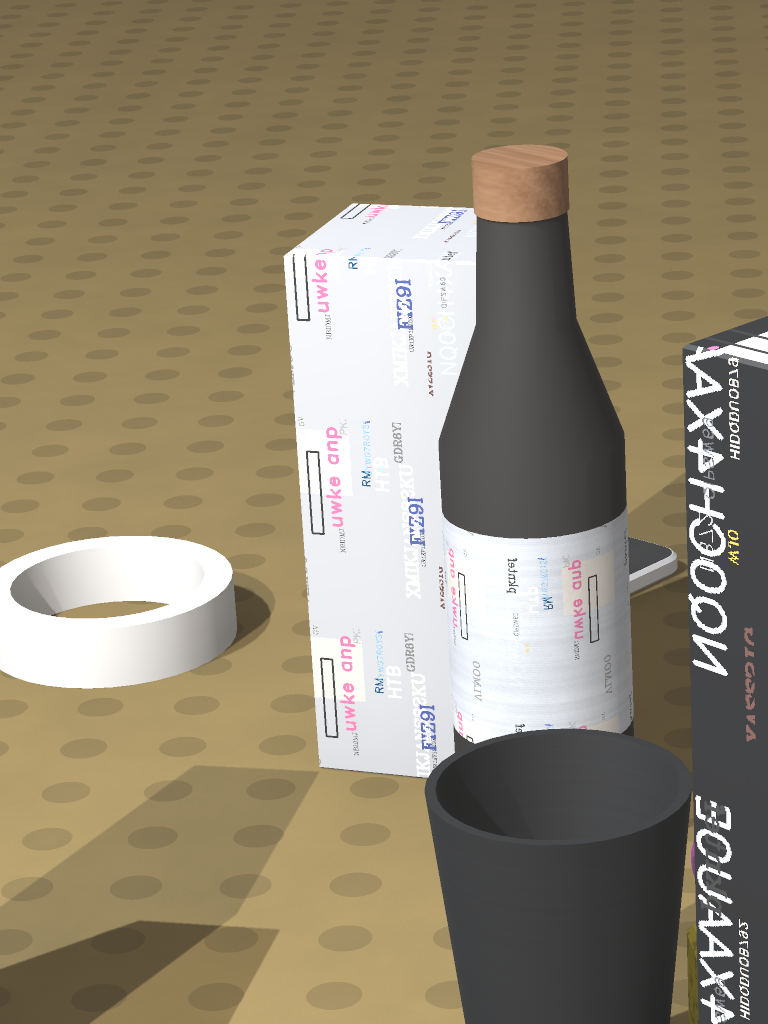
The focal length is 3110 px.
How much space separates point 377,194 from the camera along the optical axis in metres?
1.842

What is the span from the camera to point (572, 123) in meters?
1.980

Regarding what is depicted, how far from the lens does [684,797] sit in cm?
83.2

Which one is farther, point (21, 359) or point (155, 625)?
point (21, 359)

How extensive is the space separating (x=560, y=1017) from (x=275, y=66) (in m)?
1.431

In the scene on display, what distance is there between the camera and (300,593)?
1.258m

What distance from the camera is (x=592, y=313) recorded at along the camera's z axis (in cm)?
159.4

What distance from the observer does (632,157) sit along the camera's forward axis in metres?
1.890

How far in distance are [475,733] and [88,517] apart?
379mm

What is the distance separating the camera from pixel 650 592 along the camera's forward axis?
1238 millimetres

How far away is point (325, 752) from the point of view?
1.098 meters

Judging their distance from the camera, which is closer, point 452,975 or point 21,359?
point 452,975

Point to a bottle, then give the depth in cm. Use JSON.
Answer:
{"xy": [532, 480], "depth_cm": 97.5}

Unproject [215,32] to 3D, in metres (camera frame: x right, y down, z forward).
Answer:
(-0.125, -0.356, 2.309)

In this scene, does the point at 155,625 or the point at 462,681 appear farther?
the point at 155,625

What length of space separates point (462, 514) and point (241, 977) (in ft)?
0.530

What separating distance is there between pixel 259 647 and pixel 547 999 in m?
0.394

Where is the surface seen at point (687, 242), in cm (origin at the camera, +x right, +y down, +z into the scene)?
(16.6, -14.8, 170.8)
